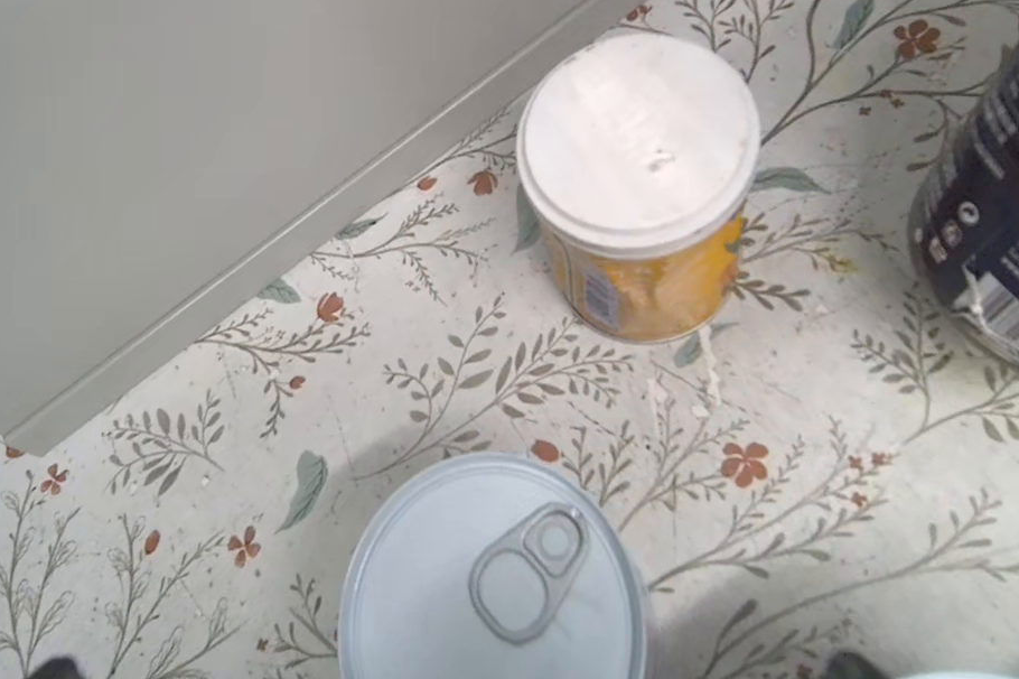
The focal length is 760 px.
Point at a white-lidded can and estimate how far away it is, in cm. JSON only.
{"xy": [494, 595], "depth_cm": 18.3}
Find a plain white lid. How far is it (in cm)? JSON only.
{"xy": [643, 114], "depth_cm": 21.1}
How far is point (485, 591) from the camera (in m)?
0.184
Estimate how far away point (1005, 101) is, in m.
0.170
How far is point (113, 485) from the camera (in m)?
0.295
